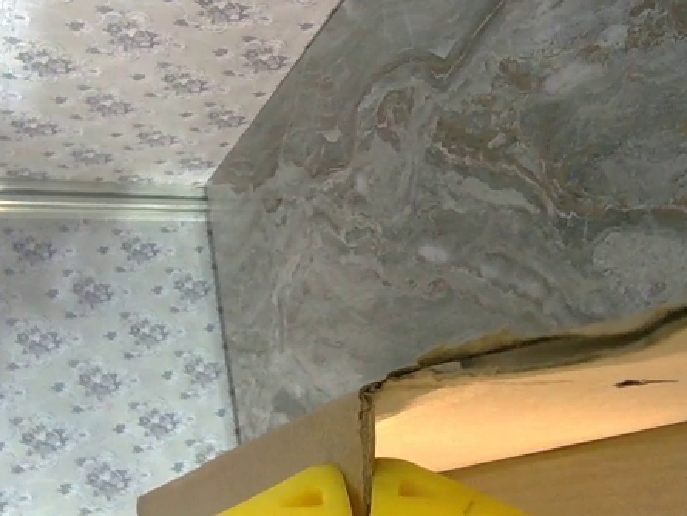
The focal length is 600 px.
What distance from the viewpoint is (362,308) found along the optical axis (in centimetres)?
52.6

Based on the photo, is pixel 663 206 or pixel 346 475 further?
pixel 663 206

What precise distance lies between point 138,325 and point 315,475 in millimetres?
752

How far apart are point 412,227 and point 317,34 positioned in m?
0.24

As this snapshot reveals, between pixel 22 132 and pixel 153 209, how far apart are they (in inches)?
8.51

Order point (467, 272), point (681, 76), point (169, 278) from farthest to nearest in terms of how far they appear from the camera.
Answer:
point (169, 278) > point (467, 272) > point (681, 76)

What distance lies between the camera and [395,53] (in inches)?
18.81

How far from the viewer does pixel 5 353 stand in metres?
0.70

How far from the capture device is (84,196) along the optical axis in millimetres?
787

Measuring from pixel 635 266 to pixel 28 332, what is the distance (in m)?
0.67

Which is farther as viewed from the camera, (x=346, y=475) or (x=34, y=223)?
(x=34, y=223)

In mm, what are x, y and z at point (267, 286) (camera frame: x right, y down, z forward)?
(-86, 33, 692)

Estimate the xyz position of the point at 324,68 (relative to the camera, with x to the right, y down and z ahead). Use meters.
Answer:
(-0.017, -0.179, 0.573)

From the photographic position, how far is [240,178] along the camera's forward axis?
753mm

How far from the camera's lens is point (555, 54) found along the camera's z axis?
349 mm

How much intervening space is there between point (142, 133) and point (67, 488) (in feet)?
1.36

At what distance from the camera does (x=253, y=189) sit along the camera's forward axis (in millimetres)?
721

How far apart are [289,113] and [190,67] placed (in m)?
0.11

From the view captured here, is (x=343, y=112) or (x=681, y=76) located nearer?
(x=681, y=76)

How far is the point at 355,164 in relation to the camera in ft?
1.74

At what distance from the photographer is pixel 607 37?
1.048 feet

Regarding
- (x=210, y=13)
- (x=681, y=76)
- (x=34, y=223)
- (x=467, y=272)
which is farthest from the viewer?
(x=34, y=223)

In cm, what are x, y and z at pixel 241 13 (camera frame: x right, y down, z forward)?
(-9.1, -21.8, 54.0)
